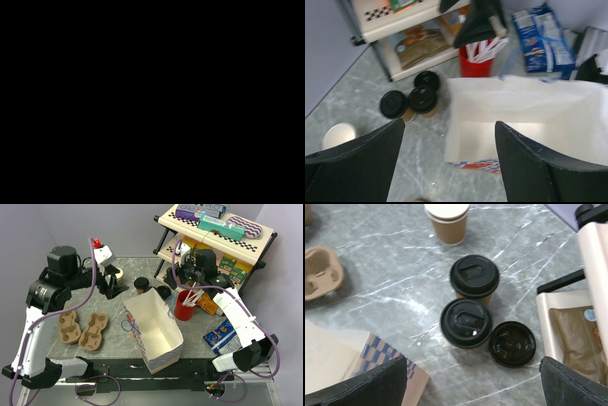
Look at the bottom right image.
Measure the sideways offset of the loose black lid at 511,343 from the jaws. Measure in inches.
Right by 2.5 inches

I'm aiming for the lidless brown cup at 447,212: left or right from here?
Left

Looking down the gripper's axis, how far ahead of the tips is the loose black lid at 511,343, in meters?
0.193 meters

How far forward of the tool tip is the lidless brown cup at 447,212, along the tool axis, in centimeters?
37.2 centimeters

